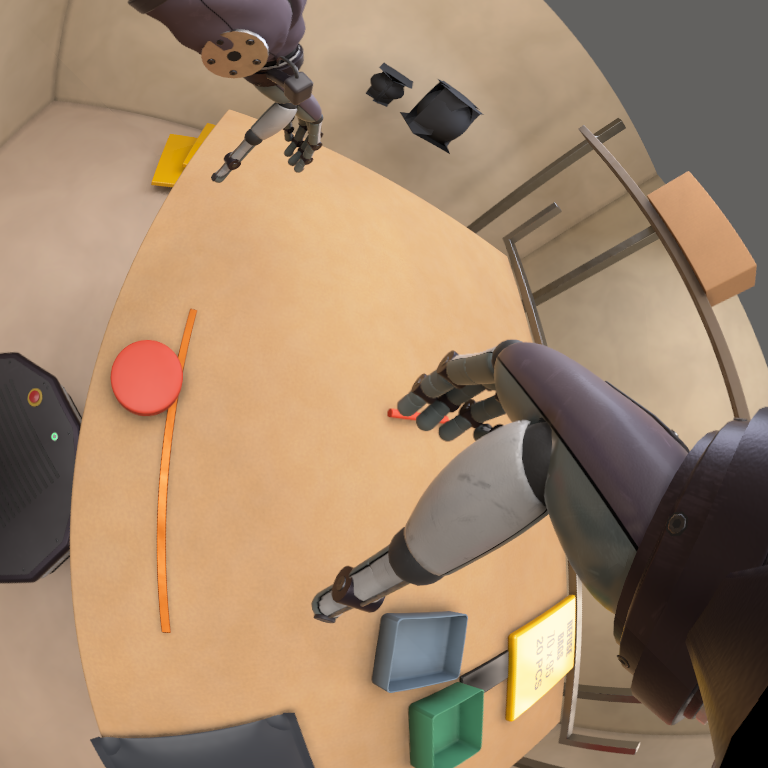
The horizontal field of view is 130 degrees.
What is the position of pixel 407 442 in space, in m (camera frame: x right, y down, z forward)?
(0.042, 0.104, 0.591)

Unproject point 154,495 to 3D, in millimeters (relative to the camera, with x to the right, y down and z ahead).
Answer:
(-277, 135, 327)

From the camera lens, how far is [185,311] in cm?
42.4

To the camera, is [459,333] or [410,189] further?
[410,189]

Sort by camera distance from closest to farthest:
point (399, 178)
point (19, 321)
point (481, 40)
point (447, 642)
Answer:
point (447, 642)
point (19, 321)
point (481, 40)
point (399, 178)

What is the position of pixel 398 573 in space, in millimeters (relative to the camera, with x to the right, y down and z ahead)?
(5, 62, 98)

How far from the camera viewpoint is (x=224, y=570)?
0.34 metres

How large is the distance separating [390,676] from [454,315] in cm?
78.3

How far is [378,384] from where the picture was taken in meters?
0.60

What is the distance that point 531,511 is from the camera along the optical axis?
75 mm

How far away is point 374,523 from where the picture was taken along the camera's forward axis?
0.50m

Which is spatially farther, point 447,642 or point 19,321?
point 19,321

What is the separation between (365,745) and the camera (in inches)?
12.61

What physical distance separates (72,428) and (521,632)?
45.98 inches

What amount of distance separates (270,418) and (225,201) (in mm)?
420

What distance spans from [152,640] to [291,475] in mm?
303

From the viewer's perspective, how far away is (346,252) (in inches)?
26.11

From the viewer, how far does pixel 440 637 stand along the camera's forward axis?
0.48 metres

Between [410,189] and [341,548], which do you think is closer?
[341,548]

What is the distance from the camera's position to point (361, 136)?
1.61 meters

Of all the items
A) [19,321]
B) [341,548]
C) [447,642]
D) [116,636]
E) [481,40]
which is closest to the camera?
[116,636]

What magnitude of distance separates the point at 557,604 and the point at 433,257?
101.1 centimetres

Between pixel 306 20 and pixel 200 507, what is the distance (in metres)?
1.97
